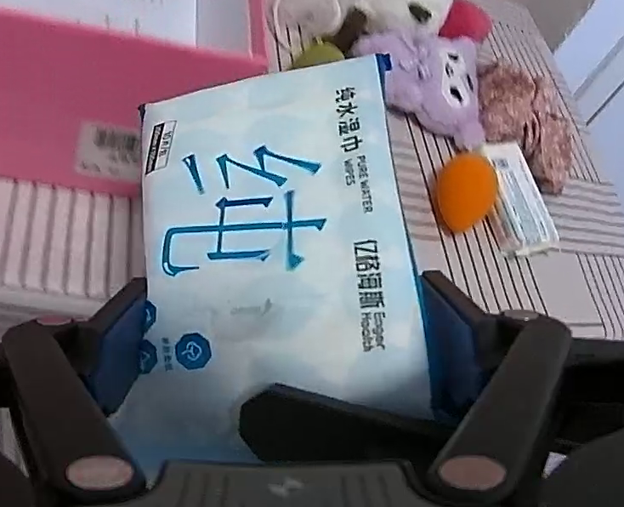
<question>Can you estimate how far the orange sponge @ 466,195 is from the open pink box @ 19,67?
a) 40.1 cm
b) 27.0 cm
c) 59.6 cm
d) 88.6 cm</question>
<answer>b</answer>
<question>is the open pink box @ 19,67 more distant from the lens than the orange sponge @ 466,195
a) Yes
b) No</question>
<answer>b</answer>
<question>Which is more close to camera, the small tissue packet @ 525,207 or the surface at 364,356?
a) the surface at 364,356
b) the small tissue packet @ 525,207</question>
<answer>a</answer>
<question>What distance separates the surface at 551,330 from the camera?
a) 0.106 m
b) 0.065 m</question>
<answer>a</answer>
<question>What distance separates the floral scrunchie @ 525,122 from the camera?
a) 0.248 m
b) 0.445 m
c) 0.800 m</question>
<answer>b</answer>
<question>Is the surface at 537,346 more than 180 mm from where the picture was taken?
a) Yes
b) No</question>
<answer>b</answer>
